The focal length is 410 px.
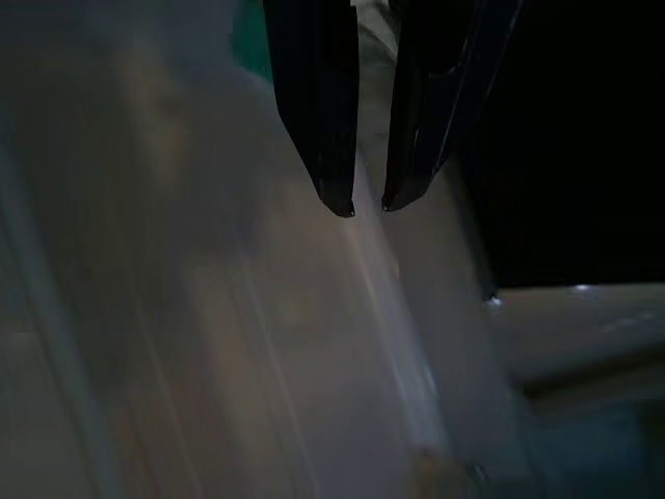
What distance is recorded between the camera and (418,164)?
8.3cm

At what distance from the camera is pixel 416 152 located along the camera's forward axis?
0.262 feet

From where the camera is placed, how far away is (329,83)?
0.067 meters

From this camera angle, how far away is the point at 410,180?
88 millimetres

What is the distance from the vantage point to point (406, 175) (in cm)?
8.6

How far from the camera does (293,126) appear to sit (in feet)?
0.256

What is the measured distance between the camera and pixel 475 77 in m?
0.066

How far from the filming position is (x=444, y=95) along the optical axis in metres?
0.068
